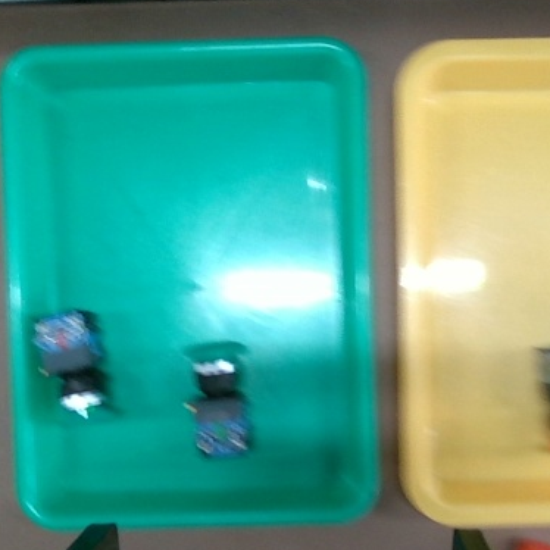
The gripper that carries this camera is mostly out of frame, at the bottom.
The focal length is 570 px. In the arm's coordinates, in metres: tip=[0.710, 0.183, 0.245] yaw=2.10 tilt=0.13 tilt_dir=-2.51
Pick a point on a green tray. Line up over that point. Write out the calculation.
Green tray: at (186, 180)
Going straight down, the gripper lands at: (316, 424)
Error right in the picture ~ -0.092 m
Error up in the picture ~ 0.179 m
Picture right, in the arm's axes = (cos(yaw), sin(yaw)) = (cos(2.10), sin(2.10)) = (-0.505, 0.863)
Picture up, in the arm's axes = (-sin(yaw), cos(yaw)) = (-0.863, -0.505)
Move = error right * picture right + error up * picture up = -0.092 * (-0.505, 0.863) + 0.179 * (-0.863, -0.505) = (-0.108, -0.170) m
New position = tip + move = (0.710, 0.183) + (-0.108, -0.170) = (0.602, 0.013) m
Distance to move = sqrt((-0.108)**2 + (-0.170)**2) = 0.201 m
Lined up before moving (within 0.02 m)? 0.201 >= 0.02, so no
